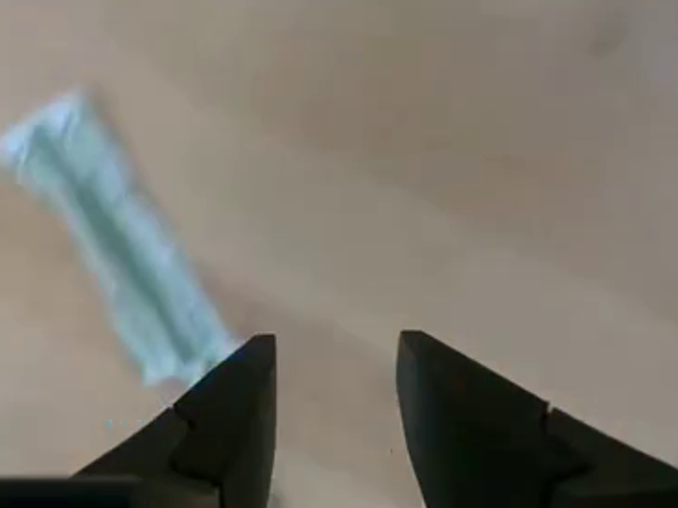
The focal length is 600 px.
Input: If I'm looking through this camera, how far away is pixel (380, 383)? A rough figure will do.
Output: 7 in
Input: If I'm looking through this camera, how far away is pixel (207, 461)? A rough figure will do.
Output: 2 in
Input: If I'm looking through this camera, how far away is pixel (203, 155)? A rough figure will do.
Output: 6 in
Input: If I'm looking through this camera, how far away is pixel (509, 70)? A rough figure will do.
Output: 6 in
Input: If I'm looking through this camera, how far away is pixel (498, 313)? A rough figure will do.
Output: 7 in
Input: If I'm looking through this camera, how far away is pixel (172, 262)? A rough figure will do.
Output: 7 in
